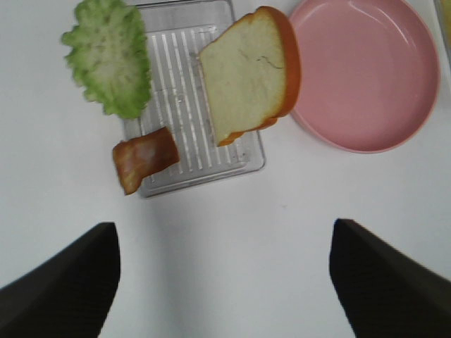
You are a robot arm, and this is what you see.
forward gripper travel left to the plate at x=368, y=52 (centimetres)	36
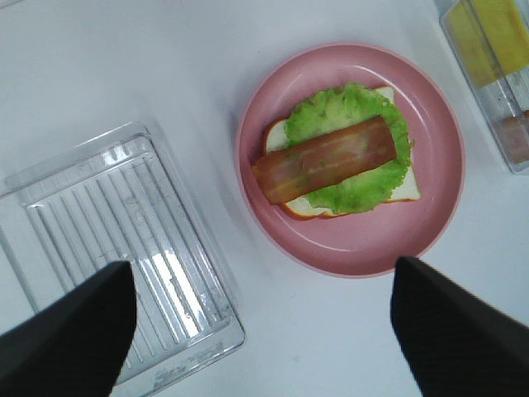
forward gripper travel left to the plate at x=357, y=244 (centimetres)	23
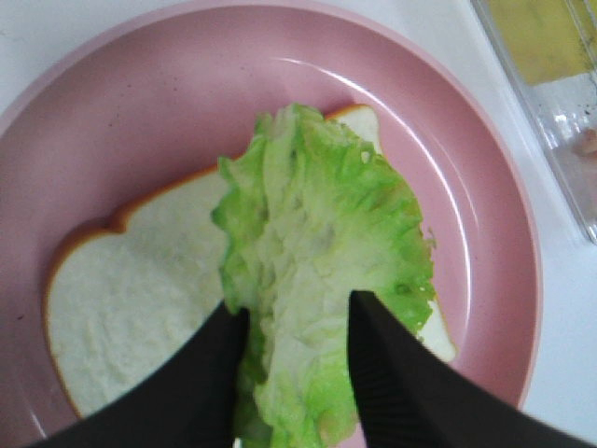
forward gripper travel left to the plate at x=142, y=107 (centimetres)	6
